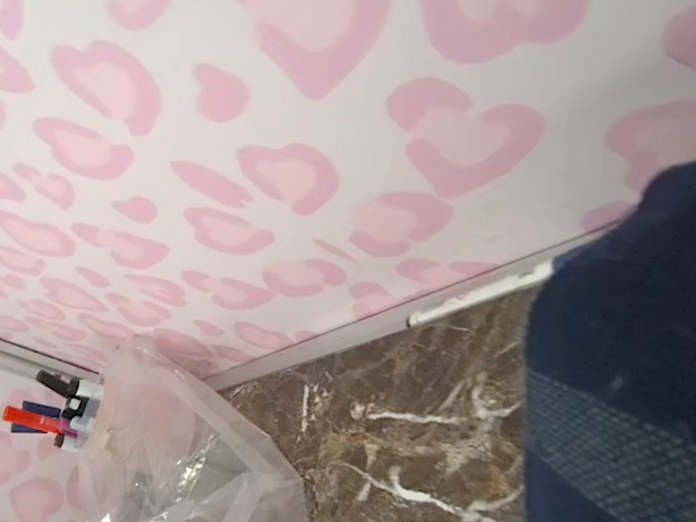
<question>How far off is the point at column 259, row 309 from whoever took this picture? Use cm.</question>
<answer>52.7 cm from the camera.</answer>
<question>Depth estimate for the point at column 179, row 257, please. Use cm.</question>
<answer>46.8 cm.</answer>
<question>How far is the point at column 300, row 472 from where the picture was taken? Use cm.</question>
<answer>It's about 45.2 cm away.</answer>
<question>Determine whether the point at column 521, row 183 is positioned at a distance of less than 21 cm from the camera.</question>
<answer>nope</answer>
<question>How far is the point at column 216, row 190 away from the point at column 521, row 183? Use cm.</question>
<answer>17.7 cm or so.</answer>
